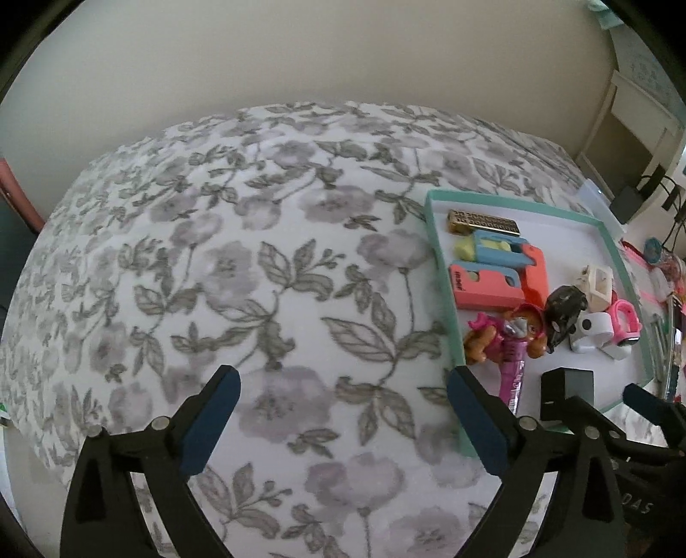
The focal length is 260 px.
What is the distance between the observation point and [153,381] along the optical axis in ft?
0.593

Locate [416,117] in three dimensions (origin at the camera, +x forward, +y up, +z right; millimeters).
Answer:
(360, 301, 126)

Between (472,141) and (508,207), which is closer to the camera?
(508,207)

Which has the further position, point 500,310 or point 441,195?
point 441,195

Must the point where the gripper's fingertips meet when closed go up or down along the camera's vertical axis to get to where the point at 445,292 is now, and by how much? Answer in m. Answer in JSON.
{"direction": "up", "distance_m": 0.037}

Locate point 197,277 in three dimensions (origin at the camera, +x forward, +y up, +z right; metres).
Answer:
(0.228, 0.018, -0.139)

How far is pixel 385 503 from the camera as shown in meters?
0.141

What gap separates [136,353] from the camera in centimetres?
19.1

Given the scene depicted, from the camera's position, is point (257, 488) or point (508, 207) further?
point (508, 207)

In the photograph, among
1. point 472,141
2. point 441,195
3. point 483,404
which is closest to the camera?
point 483,404

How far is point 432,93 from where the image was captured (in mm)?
378

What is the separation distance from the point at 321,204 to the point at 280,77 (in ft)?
1.160

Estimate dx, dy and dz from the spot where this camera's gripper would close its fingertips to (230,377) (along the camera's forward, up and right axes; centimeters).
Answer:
(-3.0, 0.0, -4.7)

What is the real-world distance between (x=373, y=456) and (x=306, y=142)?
0.369 metres

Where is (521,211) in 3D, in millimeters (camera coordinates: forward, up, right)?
(239, 95, 204)

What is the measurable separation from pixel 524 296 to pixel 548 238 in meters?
0.119

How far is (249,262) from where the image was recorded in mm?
233

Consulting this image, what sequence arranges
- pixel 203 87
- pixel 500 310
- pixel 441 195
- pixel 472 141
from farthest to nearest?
pixel 203 87 → pixel 472 141 → pixel 441 195 → pixel 500 310

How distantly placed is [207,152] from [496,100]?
0.554 m

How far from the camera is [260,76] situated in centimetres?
36.3

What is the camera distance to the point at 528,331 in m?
0.161

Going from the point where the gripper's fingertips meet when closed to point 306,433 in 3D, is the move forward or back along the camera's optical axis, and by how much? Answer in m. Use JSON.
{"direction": "forward", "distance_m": 0.037}

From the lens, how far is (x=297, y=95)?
15.83 inches

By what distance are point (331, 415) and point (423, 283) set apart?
0.432 ft

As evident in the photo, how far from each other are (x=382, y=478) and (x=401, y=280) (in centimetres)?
15.9

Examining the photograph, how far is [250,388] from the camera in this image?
18.2 cm

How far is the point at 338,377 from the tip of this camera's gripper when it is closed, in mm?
61
